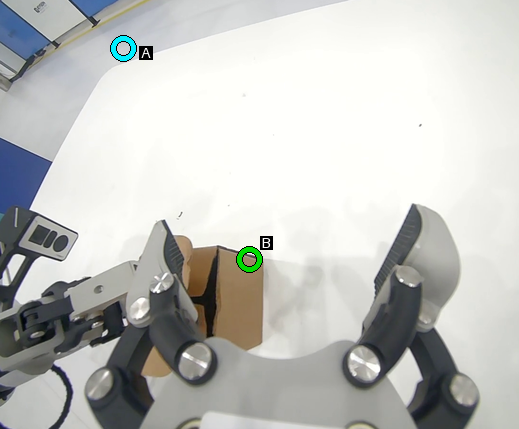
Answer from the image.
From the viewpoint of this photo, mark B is 225 mm away.
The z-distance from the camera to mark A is 2680 mm.
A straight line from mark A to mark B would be 3575 mm long.
